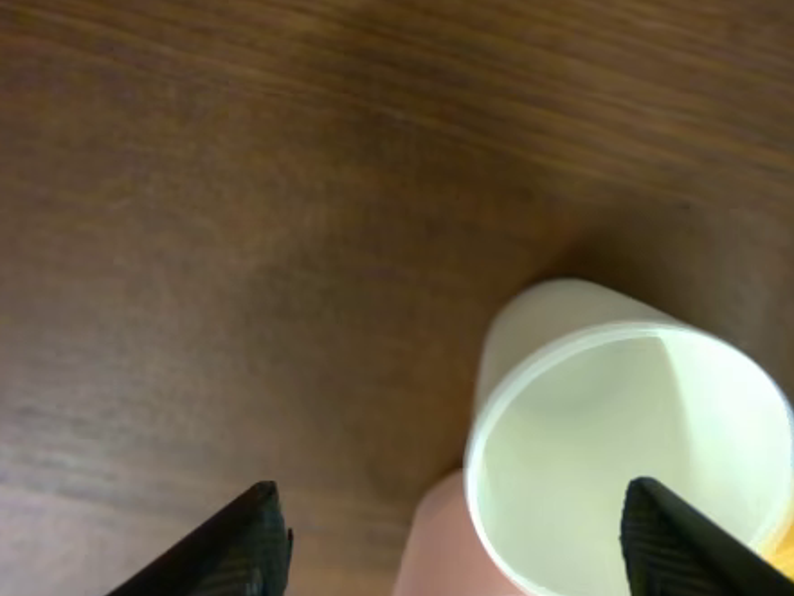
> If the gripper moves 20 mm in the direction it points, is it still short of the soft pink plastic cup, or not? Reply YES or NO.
YES
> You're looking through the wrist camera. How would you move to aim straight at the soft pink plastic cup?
2 mm left, 69 mm down
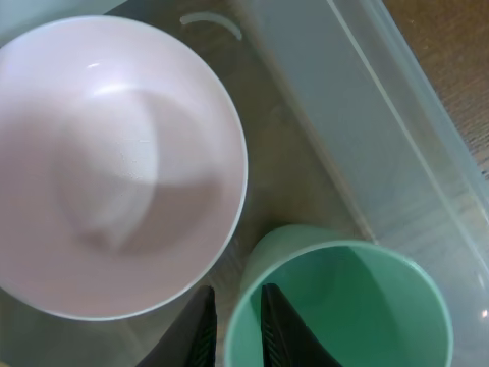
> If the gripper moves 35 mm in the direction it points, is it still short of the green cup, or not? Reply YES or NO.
YES
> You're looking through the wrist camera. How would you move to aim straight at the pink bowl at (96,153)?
81 mm left, 6 mm up
